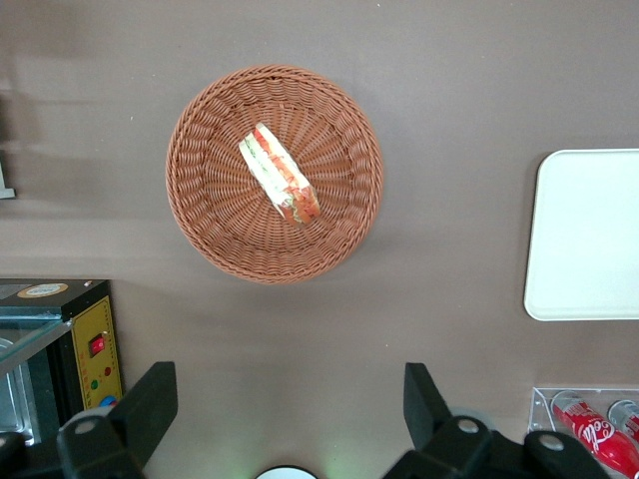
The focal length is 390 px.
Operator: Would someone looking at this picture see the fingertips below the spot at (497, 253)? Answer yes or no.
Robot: yes
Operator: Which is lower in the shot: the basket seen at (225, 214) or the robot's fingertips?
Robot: the robot's fingertips
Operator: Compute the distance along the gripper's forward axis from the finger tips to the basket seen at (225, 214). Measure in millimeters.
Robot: 426
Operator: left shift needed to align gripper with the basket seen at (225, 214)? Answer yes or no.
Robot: yes
